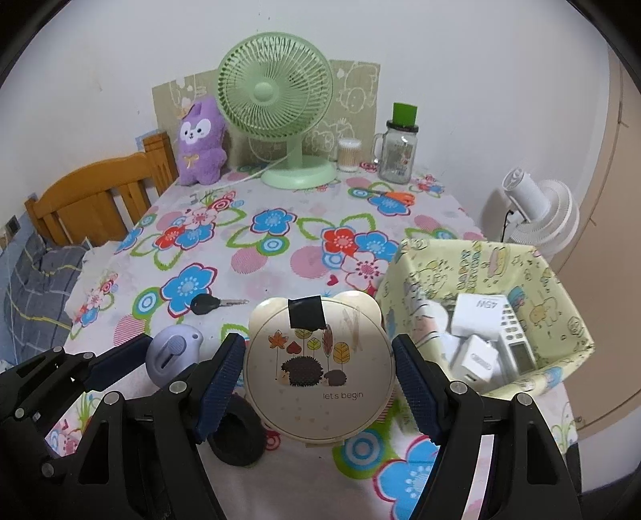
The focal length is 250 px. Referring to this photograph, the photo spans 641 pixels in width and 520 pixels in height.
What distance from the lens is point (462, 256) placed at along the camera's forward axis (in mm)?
216

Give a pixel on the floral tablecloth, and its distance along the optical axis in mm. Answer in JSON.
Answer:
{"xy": [280, 260], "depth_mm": 336}

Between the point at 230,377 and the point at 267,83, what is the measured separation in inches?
16.05

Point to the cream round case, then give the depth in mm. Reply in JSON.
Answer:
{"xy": [318, 372], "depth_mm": 108}

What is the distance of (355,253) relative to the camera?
346mm

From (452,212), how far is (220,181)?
530mm

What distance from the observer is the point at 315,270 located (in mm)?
322

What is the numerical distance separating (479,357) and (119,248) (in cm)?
58.7

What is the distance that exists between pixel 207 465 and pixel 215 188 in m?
0.523

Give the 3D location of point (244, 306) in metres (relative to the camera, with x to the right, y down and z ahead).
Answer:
(-0.086, 0.038, 0.280)

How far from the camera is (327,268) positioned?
325 millimetres

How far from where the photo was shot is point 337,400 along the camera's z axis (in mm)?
101

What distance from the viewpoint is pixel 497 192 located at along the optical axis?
66.1 centimetres

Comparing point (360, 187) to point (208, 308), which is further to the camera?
point (360, 187)

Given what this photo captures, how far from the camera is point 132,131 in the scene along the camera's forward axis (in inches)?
18.77

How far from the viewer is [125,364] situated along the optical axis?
0.105m

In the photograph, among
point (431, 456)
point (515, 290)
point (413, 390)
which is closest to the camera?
point (413, 390)

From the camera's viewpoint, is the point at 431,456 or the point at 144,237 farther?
the point at 144,237

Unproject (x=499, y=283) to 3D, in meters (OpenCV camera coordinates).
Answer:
(0.222, 0.011, 0.243)
